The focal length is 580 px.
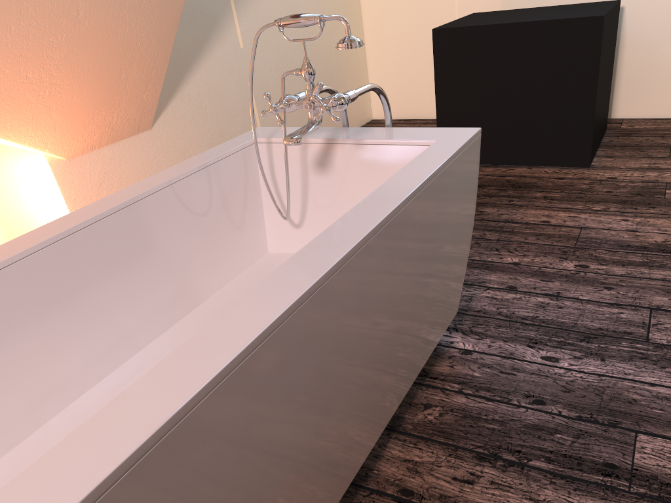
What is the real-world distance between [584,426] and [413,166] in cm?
81

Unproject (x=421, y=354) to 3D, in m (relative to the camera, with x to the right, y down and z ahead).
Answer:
(0.24, 0.22, 1.60)

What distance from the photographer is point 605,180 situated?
3014mm

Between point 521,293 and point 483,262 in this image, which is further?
point 483,262

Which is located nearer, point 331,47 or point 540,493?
point 540,493

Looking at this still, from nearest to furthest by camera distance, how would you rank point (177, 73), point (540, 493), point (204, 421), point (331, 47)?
point (204, 421) < point (540, 493) < point (177, 73) < point (331, 47)

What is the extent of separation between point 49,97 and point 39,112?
0.07 meters

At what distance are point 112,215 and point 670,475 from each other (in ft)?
4.83

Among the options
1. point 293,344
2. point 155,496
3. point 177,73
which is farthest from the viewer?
point 177,73

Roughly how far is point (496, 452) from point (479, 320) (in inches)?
23.9

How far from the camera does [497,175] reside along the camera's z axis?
328 cm

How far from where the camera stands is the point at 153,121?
2.76m

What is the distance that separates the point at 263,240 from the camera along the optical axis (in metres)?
1.98

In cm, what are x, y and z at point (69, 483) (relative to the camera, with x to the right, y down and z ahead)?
(-29, 22, 62)

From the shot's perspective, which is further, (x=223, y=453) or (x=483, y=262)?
(x=483, y=262)

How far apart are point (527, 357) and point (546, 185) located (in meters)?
1.55

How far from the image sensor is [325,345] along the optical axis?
1.03 meters

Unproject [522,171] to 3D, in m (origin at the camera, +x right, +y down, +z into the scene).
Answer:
(1.06, -0.59, 3.29)

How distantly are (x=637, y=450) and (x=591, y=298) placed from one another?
2.36 ft

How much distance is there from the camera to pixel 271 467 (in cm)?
94

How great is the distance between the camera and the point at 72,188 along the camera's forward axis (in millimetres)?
2456

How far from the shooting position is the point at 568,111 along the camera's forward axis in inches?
123

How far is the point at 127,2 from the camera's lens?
209 centimetres
